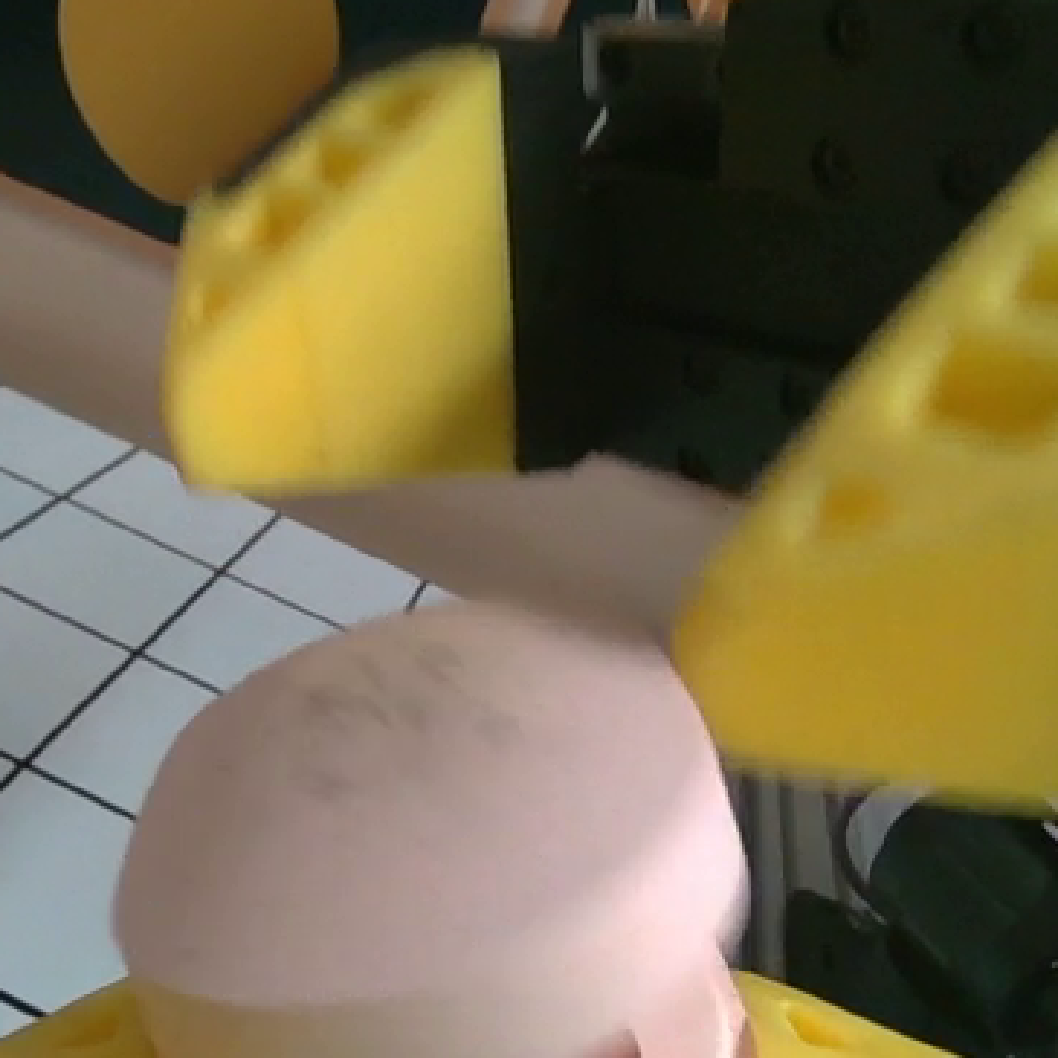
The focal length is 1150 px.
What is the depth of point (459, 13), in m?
0.635
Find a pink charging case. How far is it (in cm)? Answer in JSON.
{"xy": [436, 885], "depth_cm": 6.4}
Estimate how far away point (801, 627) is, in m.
0.081
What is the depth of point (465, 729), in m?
0.076
